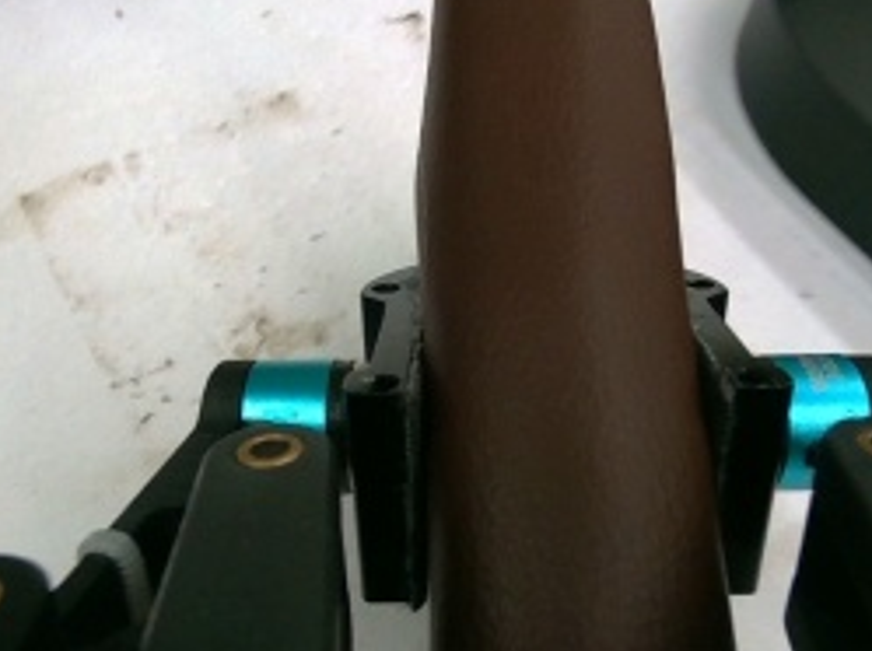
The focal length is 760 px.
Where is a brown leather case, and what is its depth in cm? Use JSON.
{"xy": [583, 628], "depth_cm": 7.5}
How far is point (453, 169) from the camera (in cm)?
9.7
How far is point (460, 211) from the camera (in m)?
0.094
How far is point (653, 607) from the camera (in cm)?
7.6
